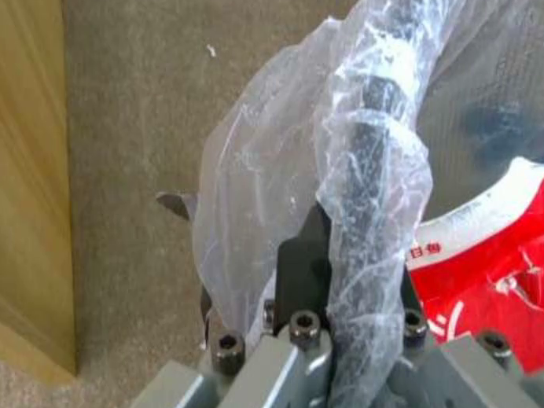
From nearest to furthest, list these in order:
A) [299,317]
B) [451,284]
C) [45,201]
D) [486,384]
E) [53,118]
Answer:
1. [486,384]
2. [299,317]
3. [451,284]
4. [45,201]
5. [53,118]

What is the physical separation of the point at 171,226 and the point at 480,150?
0.315 metres

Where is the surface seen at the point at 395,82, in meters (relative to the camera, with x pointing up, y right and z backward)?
(0.025, 0.034, -0.104)

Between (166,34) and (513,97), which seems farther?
(166,34)

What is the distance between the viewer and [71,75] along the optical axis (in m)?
0.468

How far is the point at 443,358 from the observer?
0.267 feet

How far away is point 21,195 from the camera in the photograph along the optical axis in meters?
0.292

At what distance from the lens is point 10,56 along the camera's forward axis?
310mm

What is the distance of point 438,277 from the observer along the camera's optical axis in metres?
0.168

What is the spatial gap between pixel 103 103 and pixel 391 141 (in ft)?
1.413

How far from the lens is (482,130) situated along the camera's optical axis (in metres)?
0.187

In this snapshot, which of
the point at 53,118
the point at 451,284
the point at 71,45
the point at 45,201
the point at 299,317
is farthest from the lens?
the point at 71,45

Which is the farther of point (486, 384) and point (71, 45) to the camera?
point (71, 45)

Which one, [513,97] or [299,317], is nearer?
[299,317]

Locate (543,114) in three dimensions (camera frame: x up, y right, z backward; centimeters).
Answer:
(3.2, 13.0, -17.6)

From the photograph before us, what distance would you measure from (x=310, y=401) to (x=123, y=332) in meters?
0.324

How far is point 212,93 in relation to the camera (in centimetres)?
48.5

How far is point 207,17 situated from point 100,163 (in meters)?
0.205

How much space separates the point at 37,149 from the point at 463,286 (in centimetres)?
33.9

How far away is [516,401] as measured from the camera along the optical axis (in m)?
0.068

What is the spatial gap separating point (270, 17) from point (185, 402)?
51.8 cm

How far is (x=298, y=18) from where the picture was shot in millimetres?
550

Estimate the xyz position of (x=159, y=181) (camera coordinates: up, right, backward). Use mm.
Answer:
(18, -123, -435)
